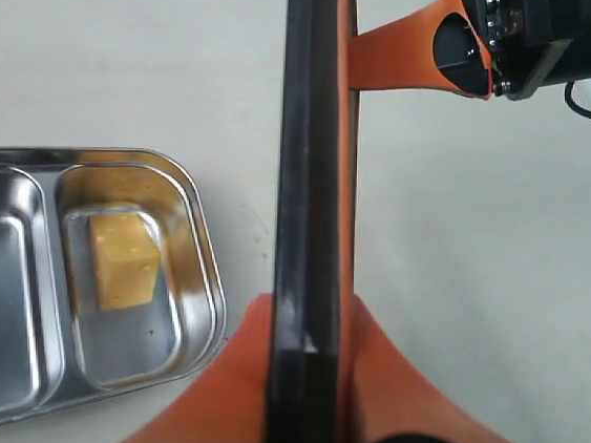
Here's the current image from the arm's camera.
Distance from the cheese located at (126,261) to the spot at (39,236)? A rough figure will do. 55 mm
camera to the spot at (329,392) distance pls
A rough figure will do. 75 mm
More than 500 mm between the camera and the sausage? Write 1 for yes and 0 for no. no sausage in view
Find the depth of the spot at (414,377). A rough figure will do. 83 mm
